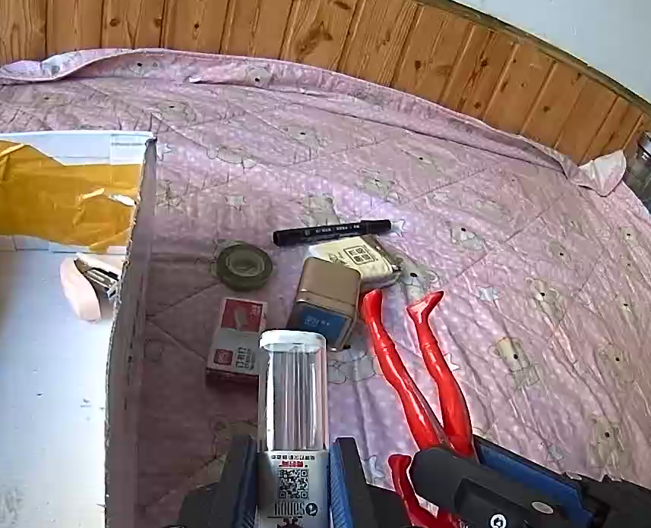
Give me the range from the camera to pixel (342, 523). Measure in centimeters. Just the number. 8.3
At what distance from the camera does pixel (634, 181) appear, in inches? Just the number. 31.3
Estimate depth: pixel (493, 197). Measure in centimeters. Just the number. 65.3
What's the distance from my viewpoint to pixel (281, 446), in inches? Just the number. 4.4
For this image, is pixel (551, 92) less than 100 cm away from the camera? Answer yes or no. yes
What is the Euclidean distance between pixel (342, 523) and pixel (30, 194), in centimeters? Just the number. 35.3
